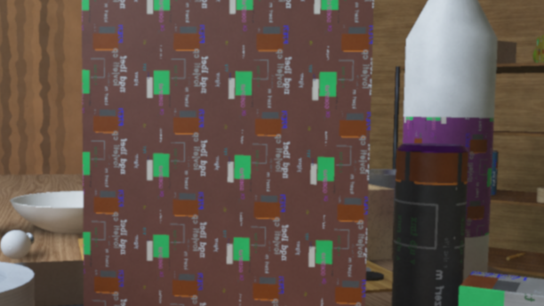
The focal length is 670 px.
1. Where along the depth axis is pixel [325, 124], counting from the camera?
roughly 43.4 cm
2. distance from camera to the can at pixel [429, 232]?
roughly 48.9 cm
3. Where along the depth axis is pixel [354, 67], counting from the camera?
roughly 43.0 cm
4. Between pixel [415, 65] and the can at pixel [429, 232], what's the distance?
roughly 22.2 cm
